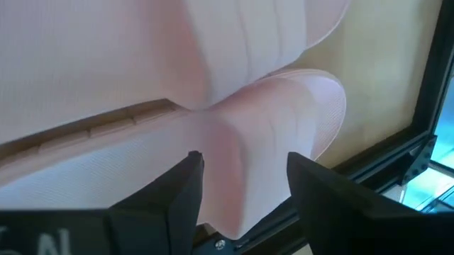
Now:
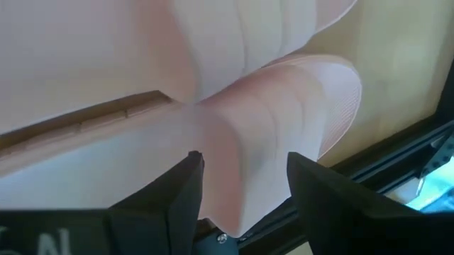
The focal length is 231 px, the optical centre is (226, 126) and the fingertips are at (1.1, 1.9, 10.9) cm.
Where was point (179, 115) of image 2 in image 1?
[186, 121]
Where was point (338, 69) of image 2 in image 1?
[325, 82]
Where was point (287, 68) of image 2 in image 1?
[281, 81]
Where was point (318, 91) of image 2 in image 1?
[309, 100]
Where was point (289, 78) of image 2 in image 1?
[283, 89]
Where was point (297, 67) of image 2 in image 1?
[290, 80]
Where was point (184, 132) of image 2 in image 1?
[188, 138]
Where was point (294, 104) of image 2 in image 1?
[288, 111]
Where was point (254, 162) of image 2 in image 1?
[253, 164]
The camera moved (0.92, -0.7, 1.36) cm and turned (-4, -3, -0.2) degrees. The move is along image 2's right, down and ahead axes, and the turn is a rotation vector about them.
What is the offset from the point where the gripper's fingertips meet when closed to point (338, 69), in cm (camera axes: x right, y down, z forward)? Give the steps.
Match in image 1: (325, 82)
Lens distortion: small
With the camera's turn undone = (325, 82) rotated by (4, 3, 0.2) degrees = (342, 64)
Parallax in y = 64 - 69 = -5 px, too small to triangulate
Depth: about 16.4 cm
Right of the camera = (x - centre x) * depth / focal length = (338 - 226) * 16.4 / 231 = 8.0 cm
Down from the camera = (y - centre y) * depth / focal length = (69 - 126) * 16.4 / 231 = -4.0 cm
From the fingertips = (right, down, depth) - fingertips = (8.0, -4.0, 16.4) - (1.1, 1.9, 10.9) = (6.9, -5.9, 5.5) cm
If I closed now, would that point be between the fingertips? no
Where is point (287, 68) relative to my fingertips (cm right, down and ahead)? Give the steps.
Match in image 1: (281, 81)
Lens distortion: small
With the camera's turn undone = (281, 81) rotated by (4, 3, 0.2) degrees = (295, 63)
Parallax in x = 295 - 287 = 8 px, too small to triangulate
Depth: about 14.3 cm
Right of the camera = (x - centre x) * depth / focal length = (287 - 226) * 14.3 / 231 = 3.8 cm
Down from the camera = (y - centre y) * depth / focal length = (68 - 126) * 14.3 / 231 = -3.6 cm
From the fingertips = (right, down, depth) - fingertips = (3.8, -3.6, 14.3) - (1.1, 1.9, 10.9) = (2.7, -5.5, 3.4) cm
If I closed now, would that point be between the fingertips? no
